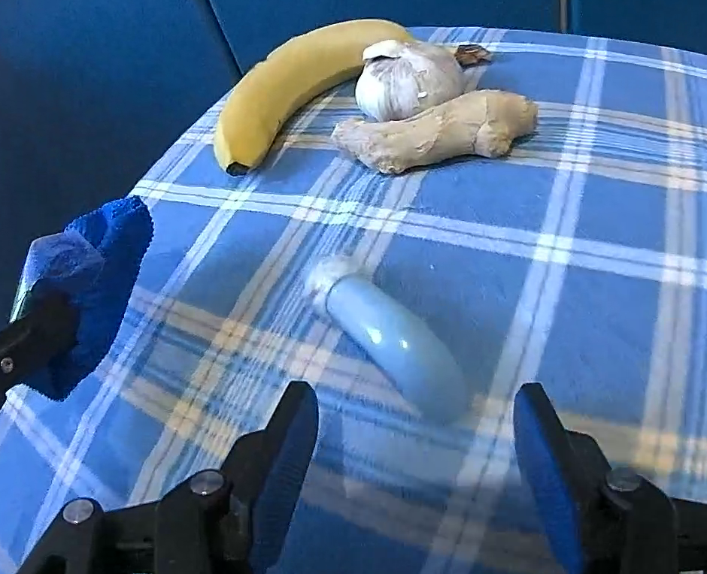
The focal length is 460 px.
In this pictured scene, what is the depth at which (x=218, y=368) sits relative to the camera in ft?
0.553

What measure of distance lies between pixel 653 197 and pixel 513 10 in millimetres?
356

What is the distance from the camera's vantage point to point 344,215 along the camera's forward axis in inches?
7.72

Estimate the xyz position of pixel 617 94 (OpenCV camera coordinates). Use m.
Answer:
(0.132, -0.099, 0.192)

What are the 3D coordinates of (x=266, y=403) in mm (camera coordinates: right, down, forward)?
(-30, 40, 154)

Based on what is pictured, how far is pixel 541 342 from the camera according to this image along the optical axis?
0.136m

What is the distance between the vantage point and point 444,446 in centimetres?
12.7

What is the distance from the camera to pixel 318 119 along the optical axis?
25.3 cm

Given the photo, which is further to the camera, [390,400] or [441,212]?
[441,212]

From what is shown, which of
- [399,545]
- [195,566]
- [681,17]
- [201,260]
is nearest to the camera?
[195,566]

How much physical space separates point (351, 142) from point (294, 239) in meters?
0.052

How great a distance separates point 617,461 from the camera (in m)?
0.107

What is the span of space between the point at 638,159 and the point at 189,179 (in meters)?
0.238

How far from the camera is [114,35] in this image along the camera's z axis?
0.456 m

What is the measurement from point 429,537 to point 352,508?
24mm

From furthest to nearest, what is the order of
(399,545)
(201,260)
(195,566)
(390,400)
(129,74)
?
(129,74) > (201,260) > (390,400) > (399,545) > (195,566)

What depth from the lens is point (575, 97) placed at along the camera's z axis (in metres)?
0.199

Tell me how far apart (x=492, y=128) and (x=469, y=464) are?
0.439 ft

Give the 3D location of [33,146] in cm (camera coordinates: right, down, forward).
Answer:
(-54.1, -22.2, 60.5)

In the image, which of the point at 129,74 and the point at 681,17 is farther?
the point at 129,74

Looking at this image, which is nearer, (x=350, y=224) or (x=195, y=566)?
(x=195, y=566)

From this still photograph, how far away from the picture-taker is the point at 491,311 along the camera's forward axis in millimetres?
148

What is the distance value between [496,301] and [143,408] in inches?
5.58
